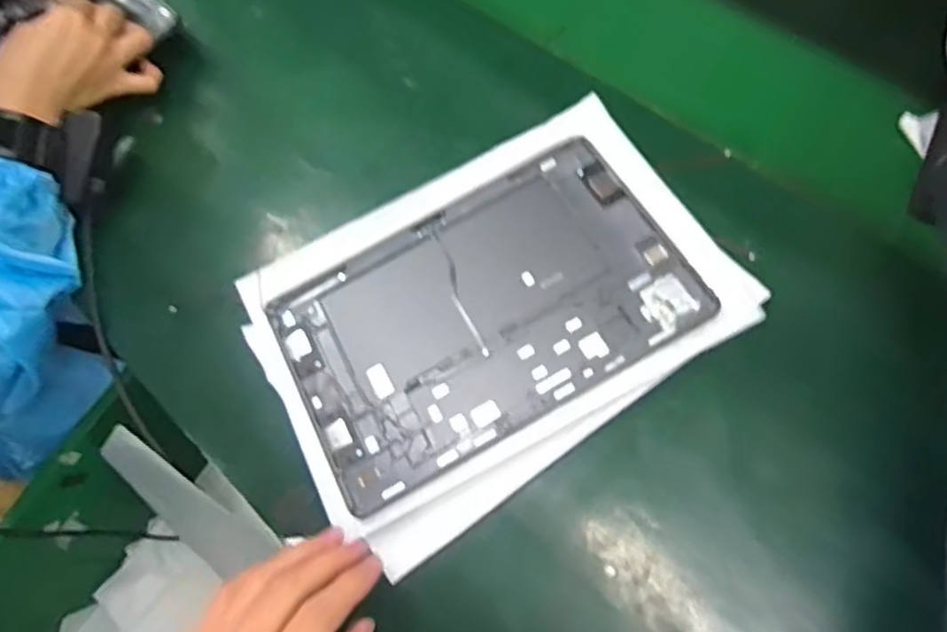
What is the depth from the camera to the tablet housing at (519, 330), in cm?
45.1
